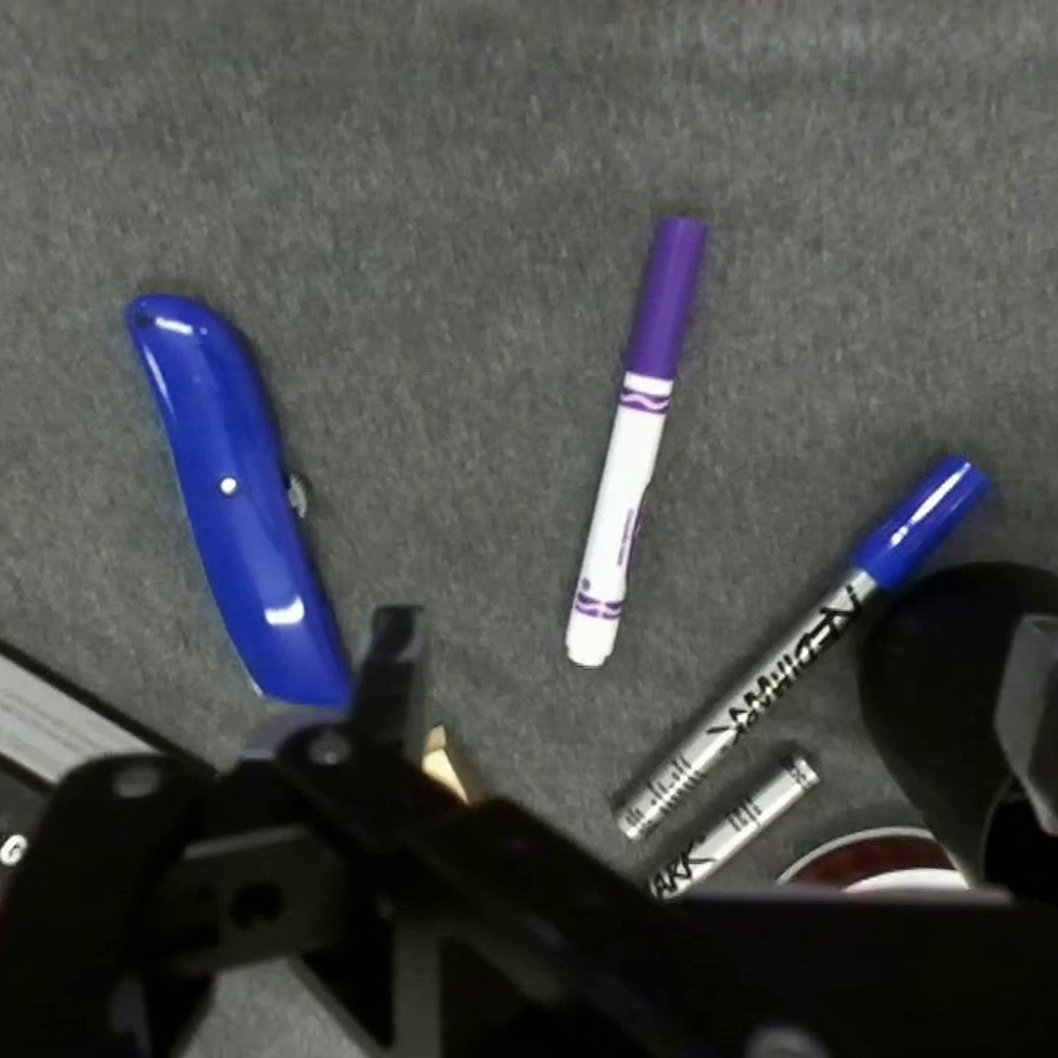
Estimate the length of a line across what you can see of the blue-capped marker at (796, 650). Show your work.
Actual span: about 16.4 cm
Edge pixels: (621, 829), (976, 468)
Apparent span = sqrt((976 - 621)^2 + (829 - 468)^2) = 506 px
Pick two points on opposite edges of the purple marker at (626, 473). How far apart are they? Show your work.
Actual span: about 13.9 cm
Edge pixels: (584, 664), (683, 218)
Apparent span = sqrt((683 - 584)^2 + (664 - 218)^2) = 457 px
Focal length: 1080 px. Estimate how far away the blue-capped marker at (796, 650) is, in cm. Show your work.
Distance = focal length * actual span / apparent span = 1080 * 16.4 / 506 = 35.0 cm
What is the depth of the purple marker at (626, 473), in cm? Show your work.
Distance = focal length * actual span / apparent span = 1080 * 13.9 / 457 = 32.8 cm
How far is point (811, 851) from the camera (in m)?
0.380
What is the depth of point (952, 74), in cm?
30.6
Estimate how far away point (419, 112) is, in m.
0.305
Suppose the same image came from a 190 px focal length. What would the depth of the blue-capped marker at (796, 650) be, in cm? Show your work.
Distance = focal length * actual span / apparent span = 190 * 16.4 / 506 = 6.2 cm
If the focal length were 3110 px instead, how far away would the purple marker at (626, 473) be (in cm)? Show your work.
Distance = focal length * actual span / apparent span = 3110 * 13.9 / 457 = 94.6 cm
